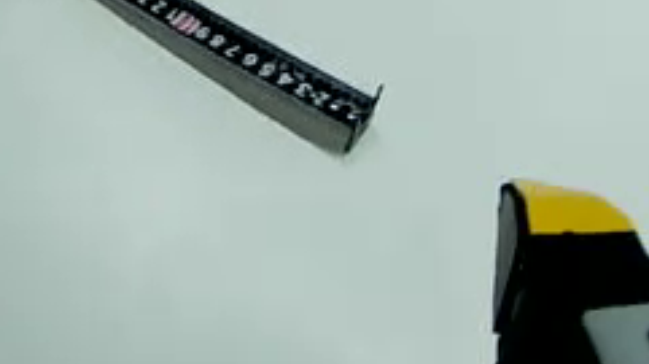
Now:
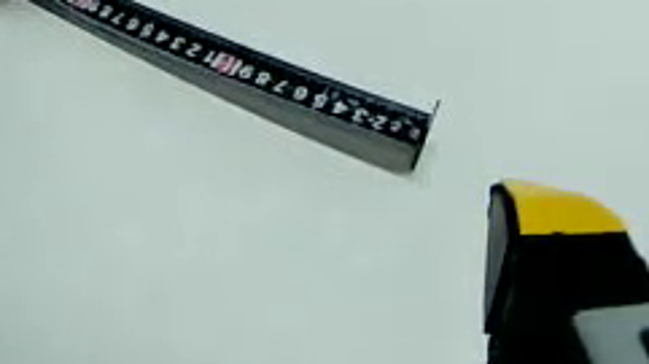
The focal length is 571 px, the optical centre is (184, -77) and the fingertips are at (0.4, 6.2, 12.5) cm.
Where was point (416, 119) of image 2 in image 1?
[359, 101]
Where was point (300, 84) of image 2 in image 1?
[251, 51]
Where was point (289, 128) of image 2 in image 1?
[236, 95]
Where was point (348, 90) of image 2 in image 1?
[296, 63]
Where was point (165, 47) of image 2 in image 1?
[134, 1]
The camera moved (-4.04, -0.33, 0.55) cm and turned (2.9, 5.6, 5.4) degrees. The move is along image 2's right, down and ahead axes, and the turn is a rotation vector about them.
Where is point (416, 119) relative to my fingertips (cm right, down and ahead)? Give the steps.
Match in image 1: (359, 101)
Lens distortion: too large to triangulate
Estimated depth ≈ 22.3 cm
Right of the camera ≈ 10.0 cm
Down from the camera ≈ 8.5 cm
From the fingertips = (right, down, depth) − fingertips = (10.0, 8.5, 22.3) − (0.4, 6.2, 12.5) = (9.6, 2.3, 9.8) cm
Between the fingers? no
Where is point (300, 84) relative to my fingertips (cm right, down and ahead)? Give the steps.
Match in image 1: (251, 51)
Lens distortion: small
Corrected for the turn = (251, 51) rotated by (-2.9, -5.6, -5.4) degrees = (209, 76)
Disparity in x = 209 − 300 = -91 px
Pixels from centre = 209 − 184 = 25 px
Depth = (focal length × move right − pixels from centre × move ahead) ÷ disparity = (571 × (-4.04) − 25 × 0.55) ÷ (-91) = (-2306.84 − 13.75) ÷ (-91) = -2320.59 ÷ (-91) = 25.5 cm
Right of the camera ≈ 5.4 cm
Down from the camera ≈ 7.5 cm
From the fingertips = (right, down, depth) − fingertips = (5.4, 7.5, 25.5) − (0.4, 6.2, 12.5) = (5.0, 1.3, 13.0) cm
Between the fingers? no
